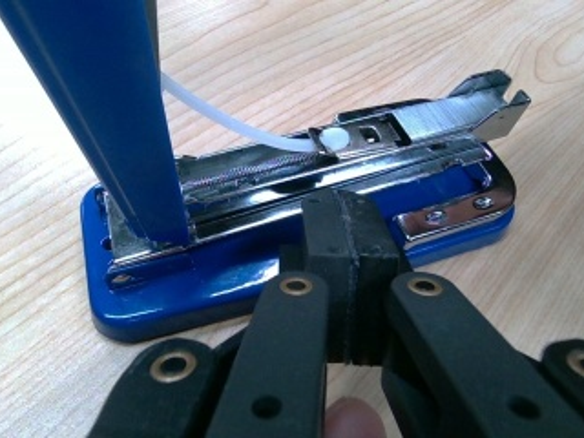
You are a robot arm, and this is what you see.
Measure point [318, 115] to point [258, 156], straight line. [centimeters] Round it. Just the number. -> 6
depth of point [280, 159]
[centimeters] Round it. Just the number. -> 11
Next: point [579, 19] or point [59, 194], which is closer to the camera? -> point [59, 194]
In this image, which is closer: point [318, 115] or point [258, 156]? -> point [258, 156]
